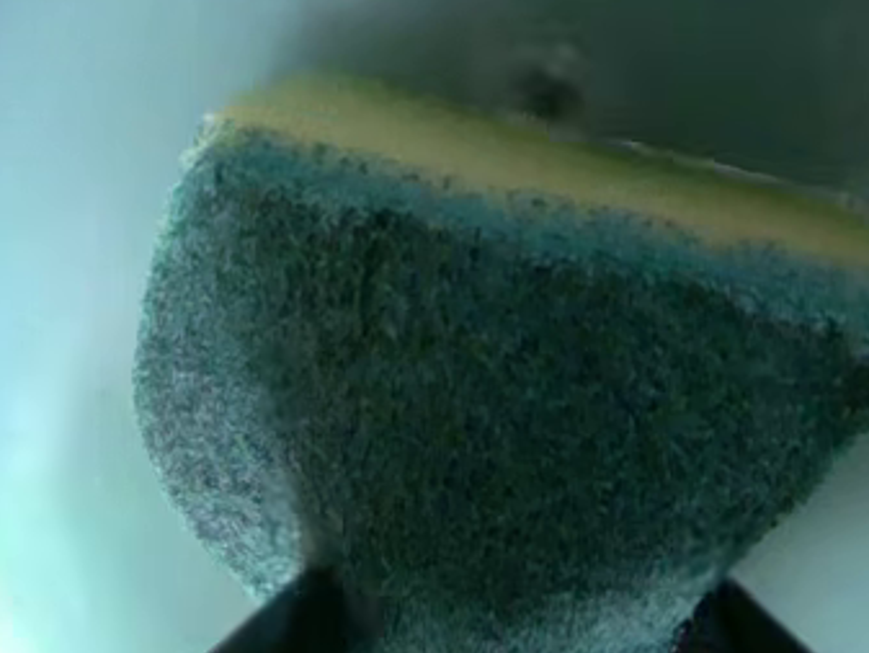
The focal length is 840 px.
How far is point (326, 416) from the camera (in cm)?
7.4
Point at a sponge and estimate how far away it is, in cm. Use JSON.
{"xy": [522, 352], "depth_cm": 6.7}
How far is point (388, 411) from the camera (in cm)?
7.2
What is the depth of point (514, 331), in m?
0.066
